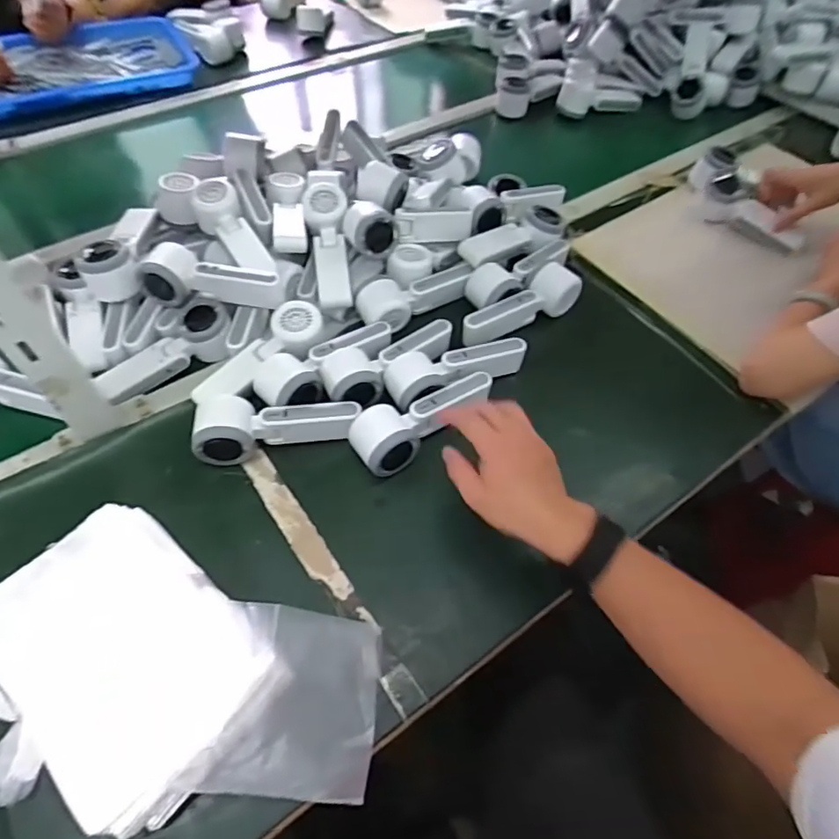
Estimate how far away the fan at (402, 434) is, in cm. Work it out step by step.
Endpoints: (369, 471), (486, 372)
Real size: about 16.2 cm
Size in the image = sqrt((486 - 369)^2 + (471 - 372)^2) = 153 px
Focal length: about 540 px
Depth = focal length * real size / size in the image = 540 * 16.2 / 153 = 57.2 cm
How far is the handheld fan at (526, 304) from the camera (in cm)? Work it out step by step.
Endpoints: (465, 346), (577, 275)
Real size: about 16.4 cm
Size in the image = sqrt((577 - 465)^2 + (346 - 275)^2) = 133 px
Depth = focal length * real size / size in the image = 540 * 16.4 / 133 = 66.6 cm
